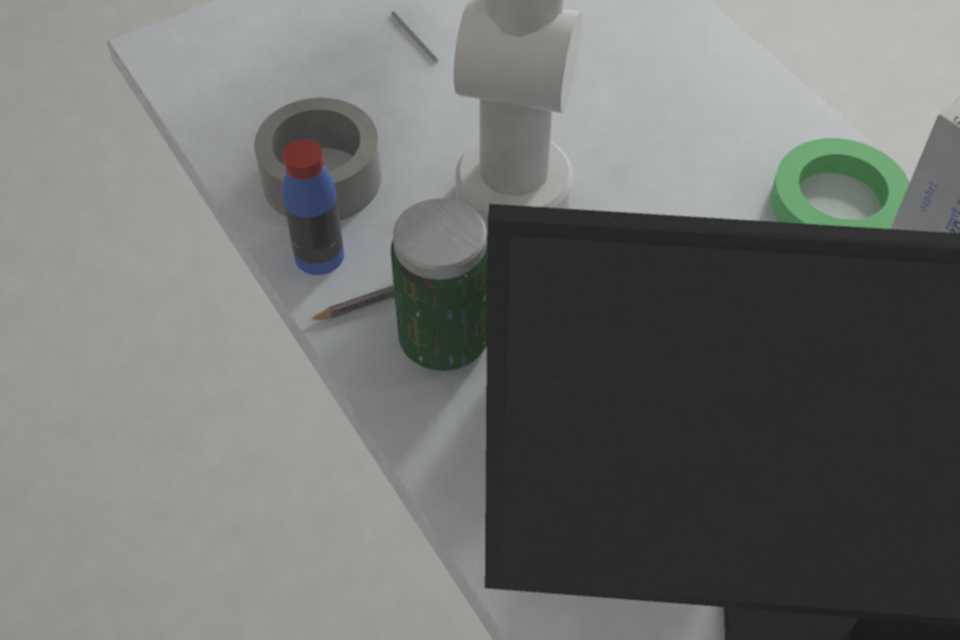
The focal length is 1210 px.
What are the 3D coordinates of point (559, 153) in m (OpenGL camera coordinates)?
(0.069, 0.144, -1.046)

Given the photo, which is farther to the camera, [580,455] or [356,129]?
[356,129]

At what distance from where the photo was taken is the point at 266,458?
6.510 ft

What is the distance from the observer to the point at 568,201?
3.404 feet

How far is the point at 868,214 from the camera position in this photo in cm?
105.1

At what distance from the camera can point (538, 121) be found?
3.133ft

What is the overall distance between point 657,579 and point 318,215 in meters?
0.416

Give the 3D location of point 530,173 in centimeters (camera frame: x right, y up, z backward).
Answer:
(4.2, 12.1, -100.0)

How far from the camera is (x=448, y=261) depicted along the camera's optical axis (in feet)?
2.795

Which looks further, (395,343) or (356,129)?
(356,129)

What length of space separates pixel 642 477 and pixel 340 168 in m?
0.505

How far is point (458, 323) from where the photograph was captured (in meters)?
0.901

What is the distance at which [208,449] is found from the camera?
199.4cm

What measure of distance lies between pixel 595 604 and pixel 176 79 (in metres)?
0.644

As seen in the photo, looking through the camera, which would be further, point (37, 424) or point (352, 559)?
point (37, 424)

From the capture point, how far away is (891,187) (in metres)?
1.038

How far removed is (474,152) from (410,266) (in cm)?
22.1
